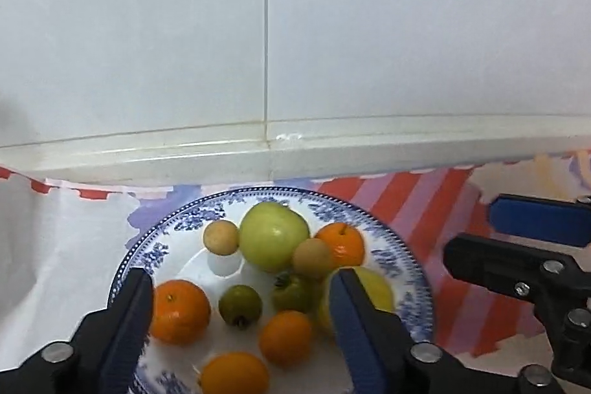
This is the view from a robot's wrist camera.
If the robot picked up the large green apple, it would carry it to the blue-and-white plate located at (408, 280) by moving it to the right in the frame.
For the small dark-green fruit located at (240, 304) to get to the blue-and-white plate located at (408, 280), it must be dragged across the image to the right.
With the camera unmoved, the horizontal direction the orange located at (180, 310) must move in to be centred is right.
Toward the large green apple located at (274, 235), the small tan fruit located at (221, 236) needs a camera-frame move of 36mm right, 5mm up and 27mm back.
